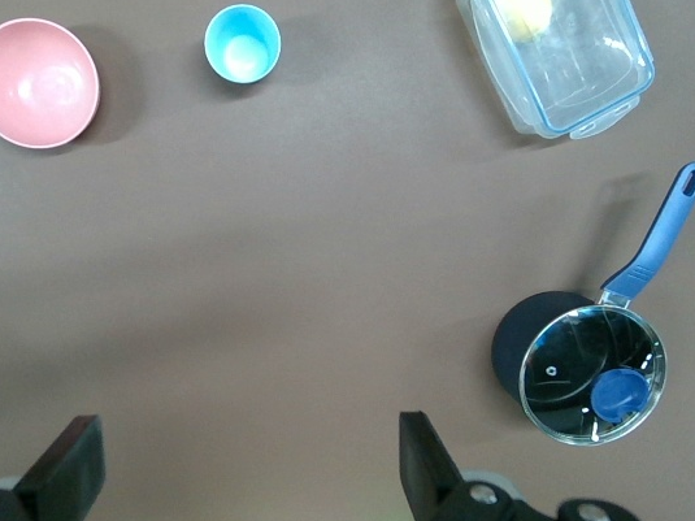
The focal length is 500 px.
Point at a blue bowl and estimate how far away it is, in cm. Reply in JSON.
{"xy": [240, 35], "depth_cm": 55.7}
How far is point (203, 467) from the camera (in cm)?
65.9
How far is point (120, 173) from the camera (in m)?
0.593
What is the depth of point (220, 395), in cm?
64.3
